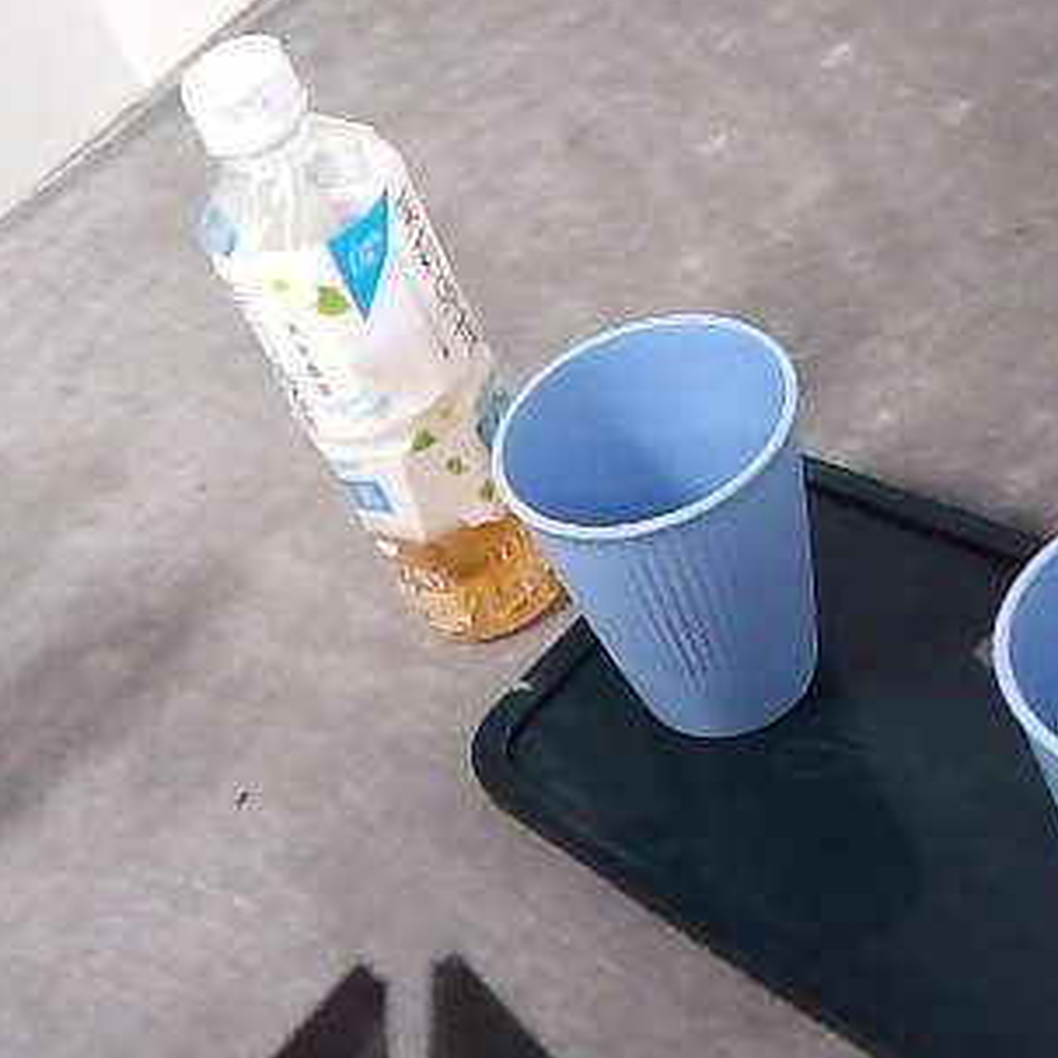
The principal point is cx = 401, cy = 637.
camera frame is x forward, y left, z up. where is the blue cup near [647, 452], in centimeters?
(46.0, -7.2, 5.4)
Output the position of the bottle relative to the camera: x, y, z in centimeters, axes x forward, y left, z up.
(42.9, 2.1, 10.6)
